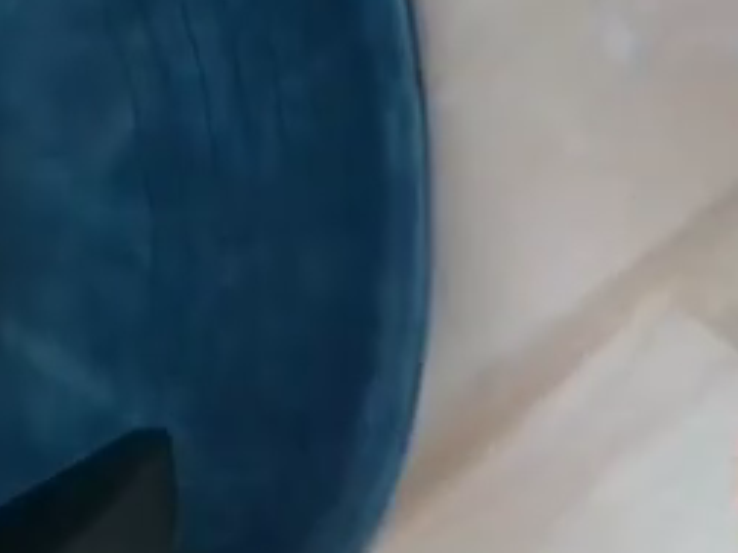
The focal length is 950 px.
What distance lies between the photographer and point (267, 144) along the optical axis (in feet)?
0.42

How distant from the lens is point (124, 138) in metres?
0.13

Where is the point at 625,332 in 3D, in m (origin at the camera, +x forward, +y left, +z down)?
(0.147, -0.040, 0.009)

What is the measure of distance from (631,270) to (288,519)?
63 millimetres

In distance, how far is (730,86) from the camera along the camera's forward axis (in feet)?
0.42

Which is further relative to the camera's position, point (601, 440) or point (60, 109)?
point (601, 440)

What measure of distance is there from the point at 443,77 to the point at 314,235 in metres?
0.03

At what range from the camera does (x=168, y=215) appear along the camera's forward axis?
0.13m

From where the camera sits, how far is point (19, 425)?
0.14 meters

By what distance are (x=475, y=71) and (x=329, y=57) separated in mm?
21

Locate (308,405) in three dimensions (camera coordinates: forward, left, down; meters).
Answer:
(0.139, 0.009, 0.019)

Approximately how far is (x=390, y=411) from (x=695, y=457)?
2.08 inches

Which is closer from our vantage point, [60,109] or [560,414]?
[60,109]

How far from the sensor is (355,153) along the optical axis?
5.10 inches

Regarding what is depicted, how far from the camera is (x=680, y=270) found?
0.465 ft

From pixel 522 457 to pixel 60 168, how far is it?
0.284ft

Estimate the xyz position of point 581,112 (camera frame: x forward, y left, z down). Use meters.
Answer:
(0.132, -0.029, -0.023)

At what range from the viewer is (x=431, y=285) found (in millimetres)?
146

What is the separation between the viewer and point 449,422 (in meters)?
0.16

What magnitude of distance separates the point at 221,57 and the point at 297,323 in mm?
39

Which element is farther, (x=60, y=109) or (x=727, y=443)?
(x=727, y=443)
